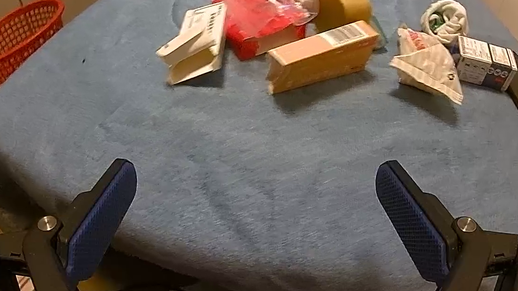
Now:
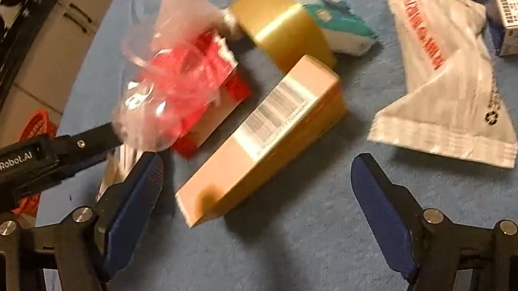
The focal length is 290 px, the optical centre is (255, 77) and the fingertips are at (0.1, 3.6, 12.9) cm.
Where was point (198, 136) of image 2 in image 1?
[259, 47]
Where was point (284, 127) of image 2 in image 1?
[351, 40]
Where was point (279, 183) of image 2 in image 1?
[315, 88]
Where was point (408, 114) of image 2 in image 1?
[410, 61]
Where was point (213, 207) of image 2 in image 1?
[297, 63]
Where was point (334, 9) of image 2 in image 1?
[371, 17]
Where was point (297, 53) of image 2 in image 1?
[358, 18]
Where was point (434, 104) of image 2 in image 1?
[423, 61]
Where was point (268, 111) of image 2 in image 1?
[342, 31]
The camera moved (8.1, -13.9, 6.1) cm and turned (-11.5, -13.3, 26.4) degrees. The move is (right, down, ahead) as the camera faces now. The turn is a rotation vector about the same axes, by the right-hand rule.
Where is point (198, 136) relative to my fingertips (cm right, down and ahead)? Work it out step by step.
In image 1: (259, 47)
Lens distortion: small
Corrected for the turn = (259, 47) rotated by (11.5, 13.3, -26.4) degrees = (298, -28)
Shift in y = -28 − 136 = -164 px
Pixels from centre = -28 − 77 = -105 px
Depth = (focal length × move down − pixels from centre × move ahead) / shift = (290 × (-13.9) − (-105) × 6.1) / (-164) = (-4031 − (-640.5)) / (-164) = -3390.5 / (-164) = 20.7 cm
Right of the camera ≈ -4.2 cm
Down from the camera ≈ 4.3 cm
Offset = (right, down, depth) − fingertips = (-4.2, 4.3, 20.7) − (0.1, 3.6, 12.9) = (-4.3, 0.7, 7.8) cm
Would closing now pinch that exact spot? no
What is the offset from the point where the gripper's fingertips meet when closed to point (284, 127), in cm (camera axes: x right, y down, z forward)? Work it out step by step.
In image 1: (351, 40)
Lens distortion: small
Corrected for the turn = (351, 40) rotated by (11.5, 13.3, -26.4) degrees = (393, -91)
Shift in y = -91 − 127 = -218 px
Pixels from centre = -91 − 77 = -168 px
Depth = (focal length × move down − pixels from centre × move ahead) / shift = (290 × (-13.9) − (-168) × 6.1) / (-218) = (-4031 − (-1024.8)) / (-218) = -3006.2 / (-218) = 13.8 cm
Right of the camera = (x − centre x) × depth / focal length = (284 − 255) × 13.8 / 290 = 1.4 cm
Down from the camera = (y − centre y) × depth / focal length = (127 − 77) × 13.8 / 290 = 2.4 cm
Offset = (right, down, depth) − fingertips = (1.4, 2.4, 13.8) − (0.1, 3.6, 12.9) = (1.3, -1.2, 0.9) cm
Would closing now pinch that exact spot? maybe
